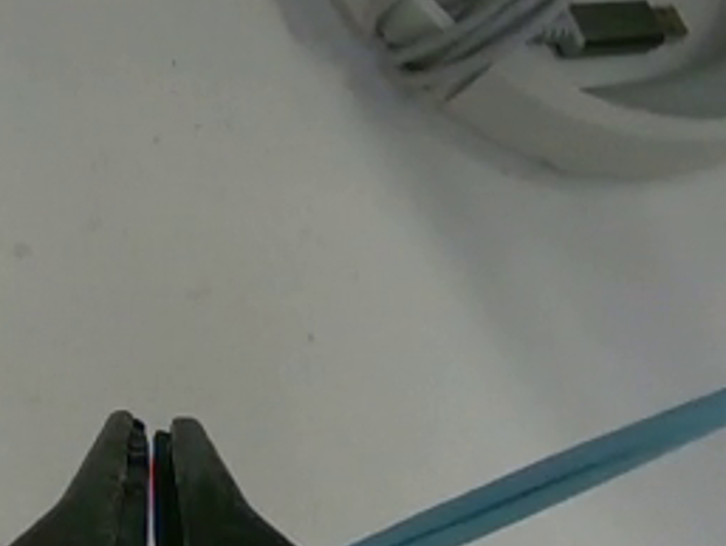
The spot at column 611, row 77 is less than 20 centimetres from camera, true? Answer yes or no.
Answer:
no
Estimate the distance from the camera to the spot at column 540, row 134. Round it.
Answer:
32 centimetres
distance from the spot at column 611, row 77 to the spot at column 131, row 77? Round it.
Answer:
15 centimetres
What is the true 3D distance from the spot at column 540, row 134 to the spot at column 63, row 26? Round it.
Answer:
14 centimetres
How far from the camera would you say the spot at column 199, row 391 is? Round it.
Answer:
28 centimetres
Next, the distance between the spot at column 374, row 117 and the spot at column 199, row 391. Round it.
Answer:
10 centimetres
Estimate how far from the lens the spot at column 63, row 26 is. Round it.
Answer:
31 centimetres
